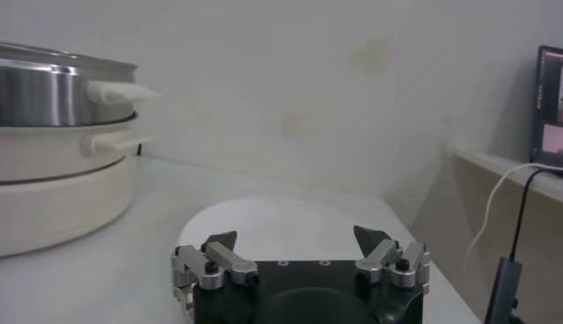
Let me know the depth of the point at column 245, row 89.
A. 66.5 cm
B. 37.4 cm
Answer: A
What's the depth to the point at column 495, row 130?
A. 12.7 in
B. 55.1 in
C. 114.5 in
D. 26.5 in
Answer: D
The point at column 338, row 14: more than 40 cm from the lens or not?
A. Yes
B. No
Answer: A
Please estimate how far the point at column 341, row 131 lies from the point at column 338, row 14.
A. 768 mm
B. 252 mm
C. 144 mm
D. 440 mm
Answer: B
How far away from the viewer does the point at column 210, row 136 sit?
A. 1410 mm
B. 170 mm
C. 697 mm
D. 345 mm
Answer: C
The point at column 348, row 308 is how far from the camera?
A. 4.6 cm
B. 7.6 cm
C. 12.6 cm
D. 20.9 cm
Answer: C
